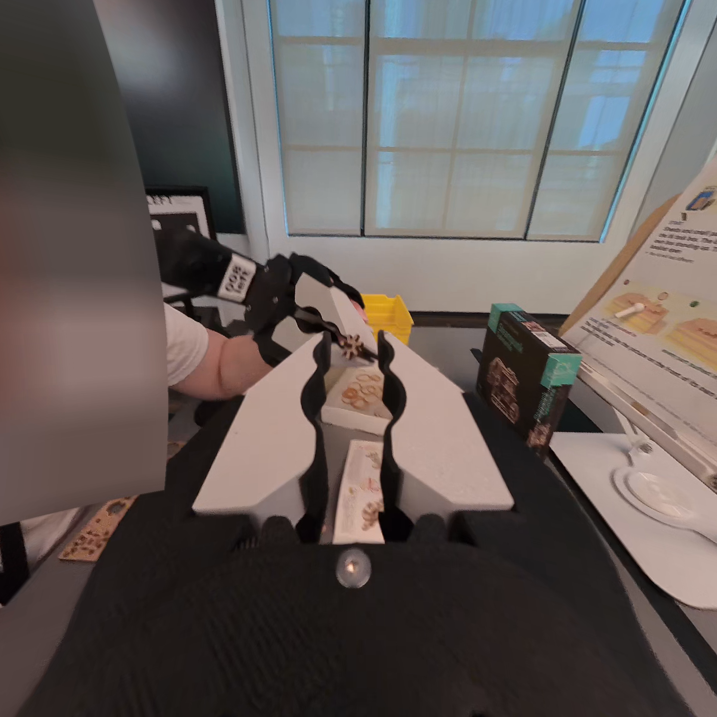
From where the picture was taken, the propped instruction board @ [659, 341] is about 31 cm away.
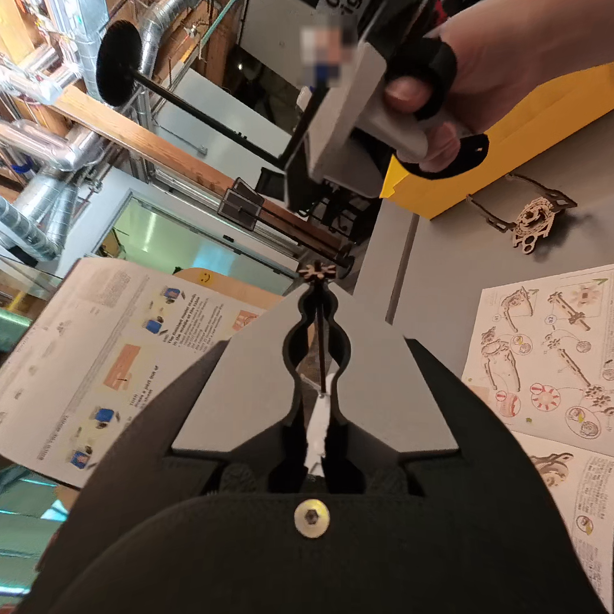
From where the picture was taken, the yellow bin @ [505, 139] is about 36 cm away.
